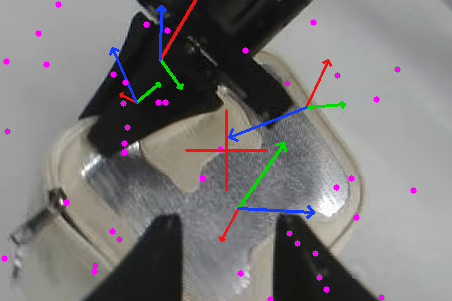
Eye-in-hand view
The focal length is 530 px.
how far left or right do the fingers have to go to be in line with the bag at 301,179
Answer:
Right 5.0 cm
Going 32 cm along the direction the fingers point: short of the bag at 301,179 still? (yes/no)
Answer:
No
